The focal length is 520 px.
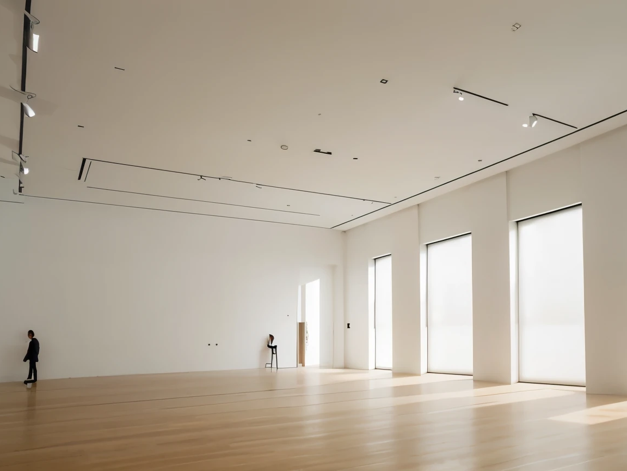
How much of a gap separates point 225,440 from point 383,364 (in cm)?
1094

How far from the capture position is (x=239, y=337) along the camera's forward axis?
1571cm

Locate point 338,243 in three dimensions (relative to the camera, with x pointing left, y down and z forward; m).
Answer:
(-0.86, 0.27, 17.74)

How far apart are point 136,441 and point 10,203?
10.5 m

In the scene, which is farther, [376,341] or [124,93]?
[376,341]

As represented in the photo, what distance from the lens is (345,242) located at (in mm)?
17839

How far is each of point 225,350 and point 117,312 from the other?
326 cm

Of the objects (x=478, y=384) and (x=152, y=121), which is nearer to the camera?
(x=152, y=121)

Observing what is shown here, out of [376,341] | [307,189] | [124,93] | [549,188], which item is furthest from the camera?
[376,341]

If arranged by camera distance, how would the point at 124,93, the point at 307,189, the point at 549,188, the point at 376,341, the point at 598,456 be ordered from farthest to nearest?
the point at 376,341, the point at 307,189, the point at 549,188, the point at 124,93, the point at 598,456

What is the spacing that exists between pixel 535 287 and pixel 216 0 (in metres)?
8.61

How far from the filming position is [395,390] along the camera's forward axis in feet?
32.3

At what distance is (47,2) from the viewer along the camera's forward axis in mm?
5245

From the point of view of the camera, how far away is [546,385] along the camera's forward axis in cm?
1015

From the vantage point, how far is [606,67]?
6.60 m

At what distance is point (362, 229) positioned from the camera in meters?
16.9

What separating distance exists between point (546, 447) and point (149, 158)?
839 cm

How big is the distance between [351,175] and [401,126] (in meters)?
2.88

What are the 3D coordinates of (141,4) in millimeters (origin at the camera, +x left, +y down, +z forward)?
(1738, -2341, 5279)

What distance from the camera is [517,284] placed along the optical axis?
437 inches

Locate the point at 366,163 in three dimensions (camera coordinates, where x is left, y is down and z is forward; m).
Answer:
(-1.09, -1.46, 10.51)

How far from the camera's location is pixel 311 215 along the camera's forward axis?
50.5 feet

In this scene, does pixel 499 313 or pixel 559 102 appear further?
pixel 499 313
